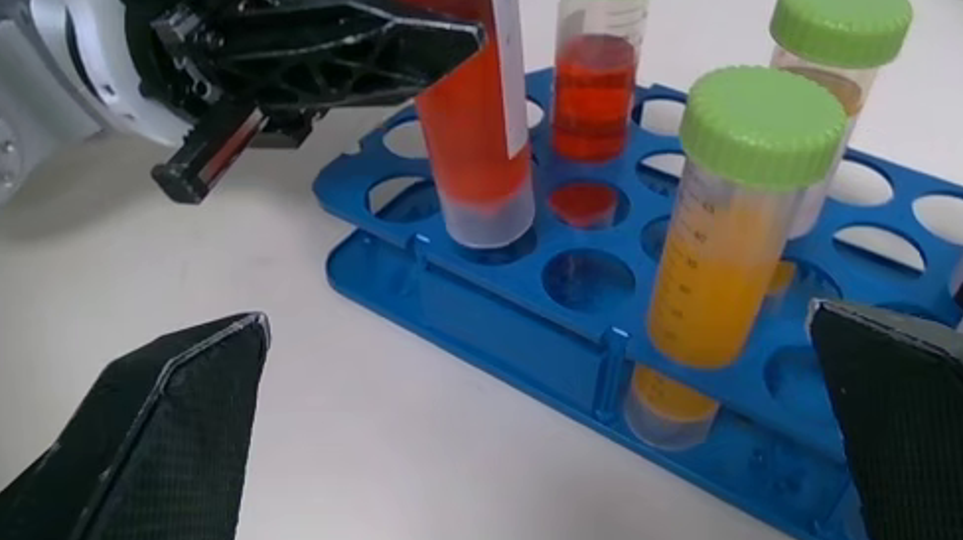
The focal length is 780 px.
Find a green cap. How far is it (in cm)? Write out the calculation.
Location: (847, 20)
Edges: (777, 4), (904, 35)
Size in the image = √((904 - 777)² + (35 - 4)²) = 131 px
True size ≈ 3.3 cm
Distance from the camera = focal length · true size / size in the image = 780 · 3.3 / 131 = 19.6 cm
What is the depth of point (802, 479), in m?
0.224
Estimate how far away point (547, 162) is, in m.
0.274
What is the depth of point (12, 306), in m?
0.287
